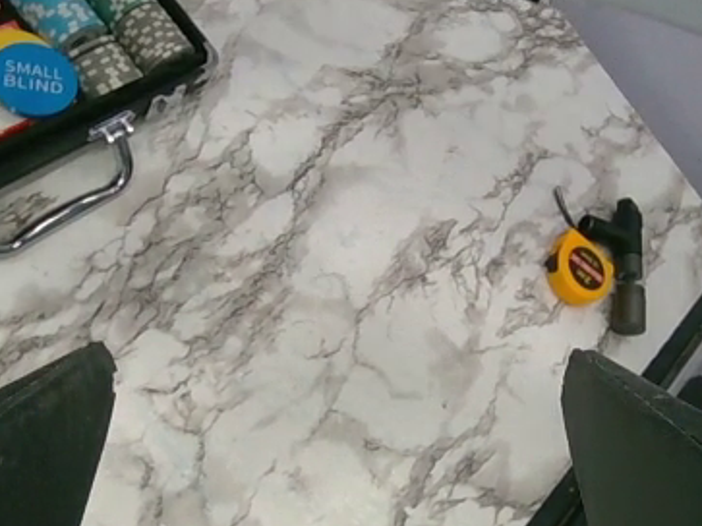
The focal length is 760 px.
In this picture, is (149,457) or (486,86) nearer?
(149,457)

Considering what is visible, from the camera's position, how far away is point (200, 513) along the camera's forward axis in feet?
1.48

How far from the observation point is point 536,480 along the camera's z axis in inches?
22.41

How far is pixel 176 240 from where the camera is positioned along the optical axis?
507 mm

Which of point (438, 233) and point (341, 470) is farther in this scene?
point (438, 233)

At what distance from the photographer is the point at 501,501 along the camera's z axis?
0.55 metres

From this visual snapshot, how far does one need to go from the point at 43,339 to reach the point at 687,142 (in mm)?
663

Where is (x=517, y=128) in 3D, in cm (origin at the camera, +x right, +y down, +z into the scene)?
(15.3, -12.4, 69.6)

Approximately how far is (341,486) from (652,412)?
41.4 centimetres

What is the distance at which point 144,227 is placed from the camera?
50.1 cm

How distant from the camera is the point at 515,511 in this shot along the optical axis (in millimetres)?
551

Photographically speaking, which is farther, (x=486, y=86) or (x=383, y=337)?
(x=486, y=86)

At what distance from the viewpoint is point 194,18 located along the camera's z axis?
1.896 ft

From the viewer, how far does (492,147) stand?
674 millimetres

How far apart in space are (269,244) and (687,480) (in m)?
0.46

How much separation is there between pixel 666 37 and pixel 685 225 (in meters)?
0.19

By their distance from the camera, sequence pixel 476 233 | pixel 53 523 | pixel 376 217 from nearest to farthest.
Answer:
pixel 53 523 → pixel 376 217 → pixel 476 233

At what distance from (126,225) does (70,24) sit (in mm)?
129

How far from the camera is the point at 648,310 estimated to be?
69.1 cm

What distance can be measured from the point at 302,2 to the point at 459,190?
0.20 m

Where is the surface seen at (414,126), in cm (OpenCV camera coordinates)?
(5.4, -11.5, 64.1)

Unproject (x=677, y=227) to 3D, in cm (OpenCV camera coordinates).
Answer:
(32.9, -3.6, 75.4)

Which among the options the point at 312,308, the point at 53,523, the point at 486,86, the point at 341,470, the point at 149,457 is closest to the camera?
the point at 53,523
